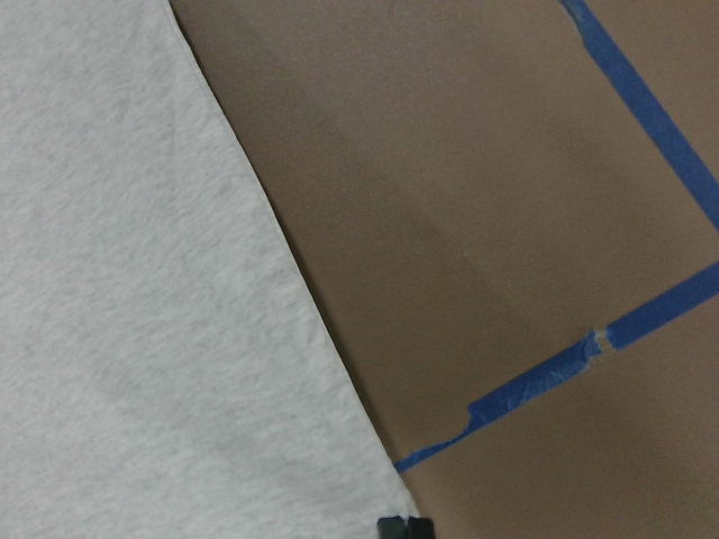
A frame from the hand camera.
measured depth of the point at (203, 158):
23.2 cm
straight-line distance the point at (58, 471) to the point at (525, 284):
22.1 cm
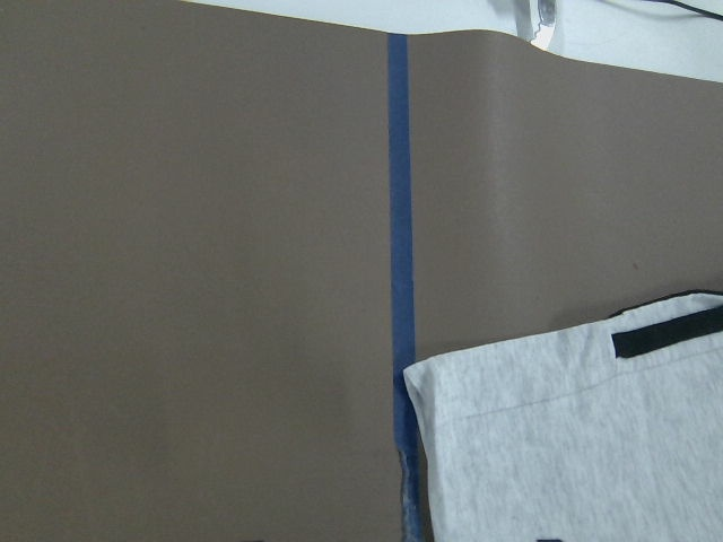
measured depth of the point at (576, 416):
23.4 cm
straight-line distance the point at (159, 183) to the point at (525, 61):
19.6 cm
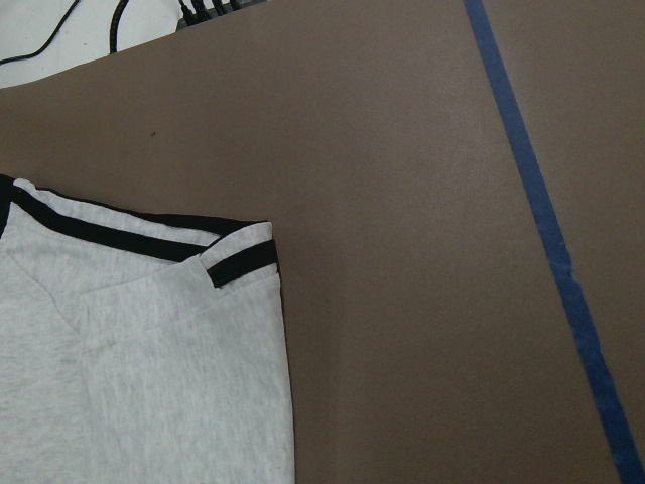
measured depth of the point at (121, 251):
28.0 cm
straight-line distance the point at (168, 72) to the point at (449, 318):
24.9 cm
